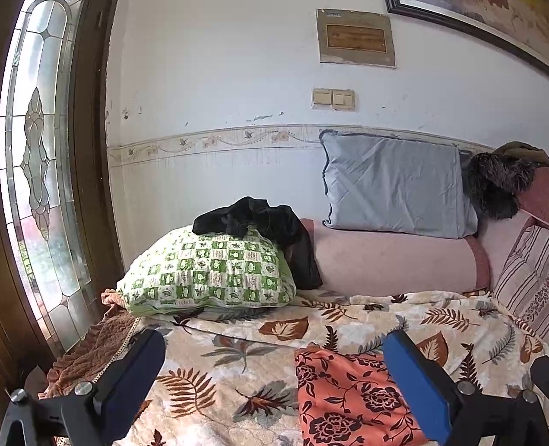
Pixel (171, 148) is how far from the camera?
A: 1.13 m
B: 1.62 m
A
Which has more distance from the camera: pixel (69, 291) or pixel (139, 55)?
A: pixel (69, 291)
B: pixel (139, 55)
B
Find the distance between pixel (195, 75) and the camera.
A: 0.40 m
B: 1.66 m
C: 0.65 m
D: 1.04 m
D
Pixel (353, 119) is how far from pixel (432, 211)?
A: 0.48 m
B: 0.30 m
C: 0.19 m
A
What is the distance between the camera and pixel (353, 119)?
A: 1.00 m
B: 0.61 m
A
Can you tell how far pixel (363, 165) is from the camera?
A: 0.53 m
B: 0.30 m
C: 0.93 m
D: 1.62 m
C
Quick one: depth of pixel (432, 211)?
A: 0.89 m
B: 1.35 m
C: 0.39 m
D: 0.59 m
A
